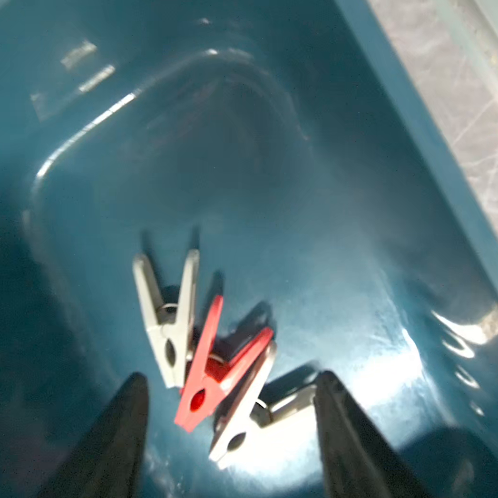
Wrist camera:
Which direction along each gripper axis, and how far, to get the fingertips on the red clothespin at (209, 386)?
Left 0.3 in; down 1.4 in; forward 1.1 in.

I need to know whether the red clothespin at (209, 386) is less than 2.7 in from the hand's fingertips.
Yes.

